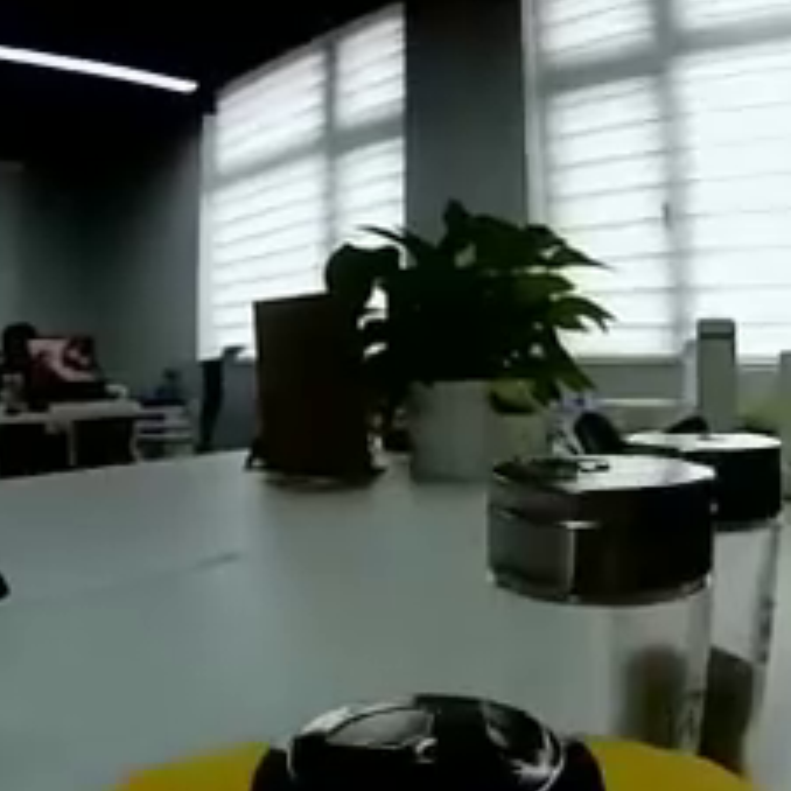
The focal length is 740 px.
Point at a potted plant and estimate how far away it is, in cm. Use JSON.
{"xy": [467, 362], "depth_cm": 92.8}
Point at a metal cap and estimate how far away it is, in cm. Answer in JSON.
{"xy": [586, 530], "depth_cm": 15.2}
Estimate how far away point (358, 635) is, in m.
0.398
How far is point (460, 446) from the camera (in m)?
0.919
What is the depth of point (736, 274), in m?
2.248
